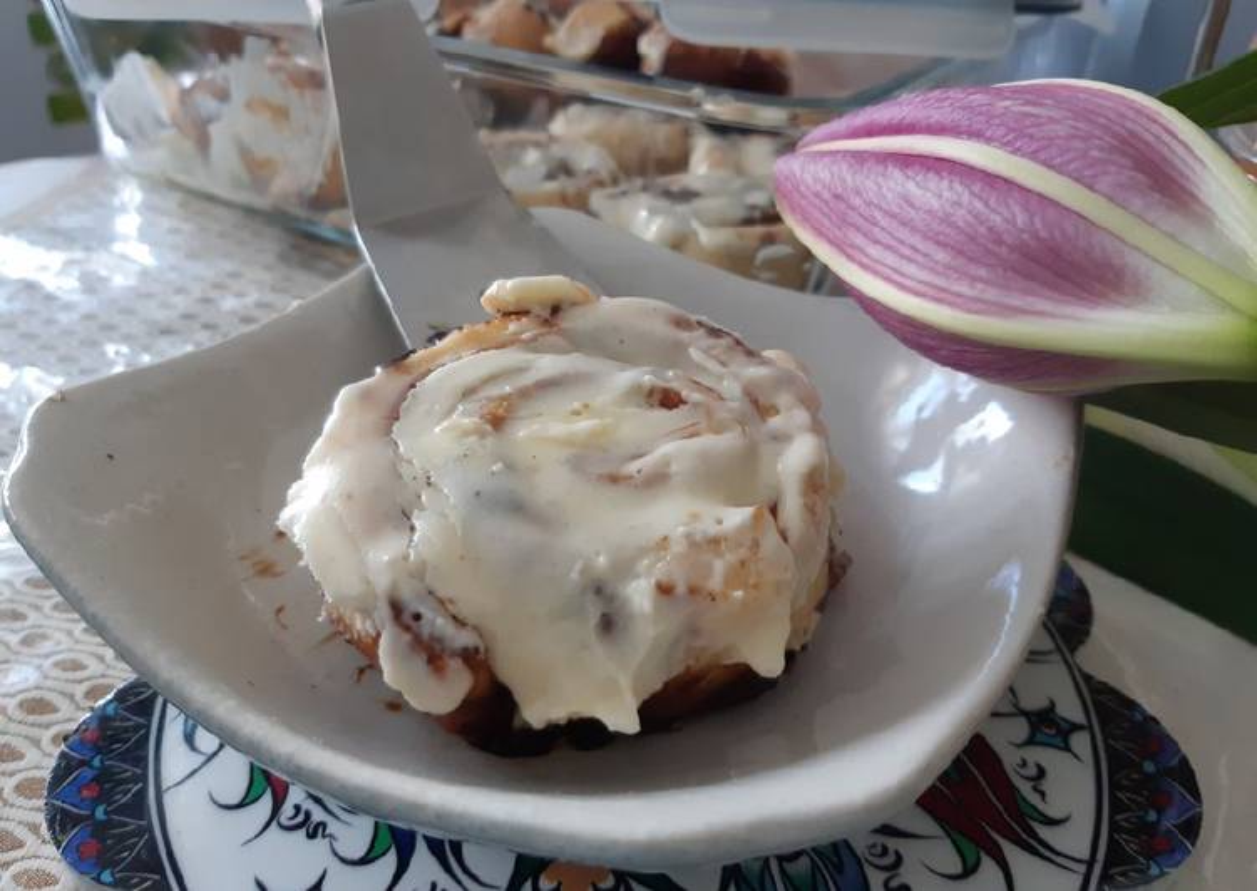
Going straight from the glazed cinnamon roll swirl near (571, 518) to the surface at (837, 178) covers 10 centimeters.
The range from the camera to the glazed cinnamon roll swirl near (571, 518) is 29 centimeters.
The camera sees the surface at (1190, 350) at a depth of 29 centimeters.
The camera depth at the surface at (1008, 119) is 32 centimeters.
In this image, the depth of the surface at (837, 178) is roughly 35 centimeters.
